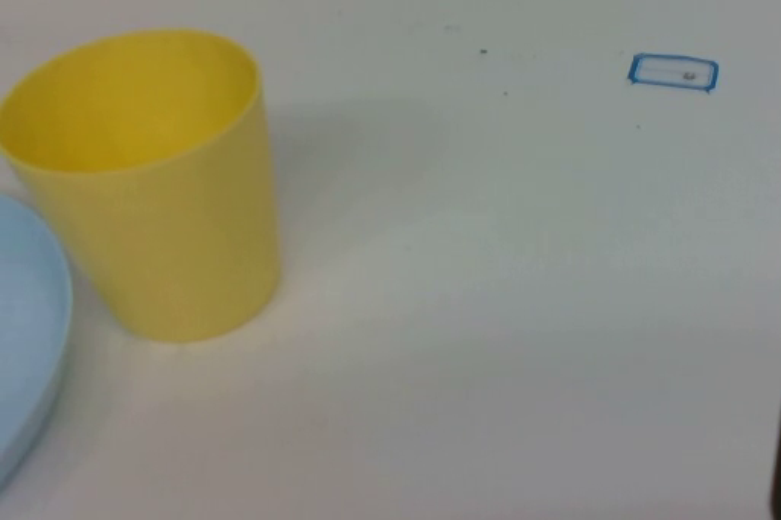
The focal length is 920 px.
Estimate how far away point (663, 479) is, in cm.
27.6
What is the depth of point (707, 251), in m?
0.343
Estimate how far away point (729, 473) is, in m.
0.276
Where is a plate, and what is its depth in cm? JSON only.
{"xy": [25, 333], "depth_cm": 33.0}
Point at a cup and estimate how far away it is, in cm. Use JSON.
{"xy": [151, 184], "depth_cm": 26.8}
